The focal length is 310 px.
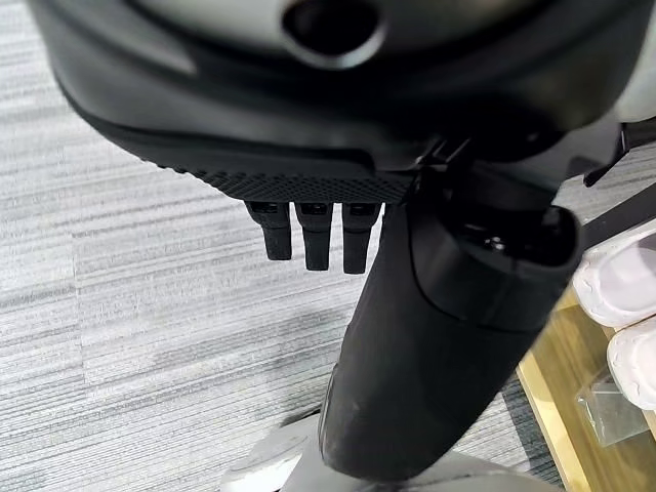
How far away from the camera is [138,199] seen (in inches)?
21.85

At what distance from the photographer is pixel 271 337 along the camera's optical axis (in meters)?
0.528

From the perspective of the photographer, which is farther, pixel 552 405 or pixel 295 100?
pixel 552 405

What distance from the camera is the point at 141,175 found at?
1.853ft

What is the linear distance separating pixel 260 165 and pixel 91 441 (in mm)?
610

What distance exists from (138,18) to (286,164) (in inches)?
1.18

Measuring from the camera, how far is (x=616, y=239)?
298 millimetres

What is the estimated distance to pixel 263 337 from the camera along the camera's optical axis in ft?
1.728

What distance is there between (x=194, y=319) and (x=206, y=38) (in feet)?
1.795

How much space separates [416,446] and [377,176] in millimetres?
70

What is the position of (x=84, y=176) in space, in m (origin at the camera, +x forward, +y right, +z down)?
(0.551, -0.459, -0.145)

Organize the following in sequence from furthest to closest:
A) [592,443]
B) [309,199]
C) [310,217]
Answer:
1. [592,443]
2. [310,217]
3. [309,199]

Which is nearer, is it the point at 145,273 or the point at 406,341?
the point at 406,341

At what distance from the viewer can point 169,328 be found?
20.16 inches

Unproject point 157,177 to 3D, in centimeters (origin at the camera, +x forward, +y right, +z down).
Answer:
(56.8, -33.8, -14.7)

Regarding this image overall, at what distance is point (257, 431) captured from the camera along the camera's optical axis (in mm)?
493

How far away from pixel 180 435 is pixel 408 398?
541 millimetres

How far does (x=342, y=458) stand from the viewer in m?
0.097

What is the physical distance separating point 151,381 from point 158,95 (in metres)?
0.565

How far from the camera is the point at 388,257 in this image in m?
0.064

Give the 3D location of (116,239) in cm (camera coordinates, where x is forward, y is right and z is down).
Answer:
(53.3, -38.8, -3.3)

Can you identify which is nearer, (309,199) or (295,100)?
(295,100)

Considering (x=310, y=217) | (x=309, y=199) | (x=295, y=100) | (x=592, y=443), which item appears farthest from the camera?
(x=592, y=443)
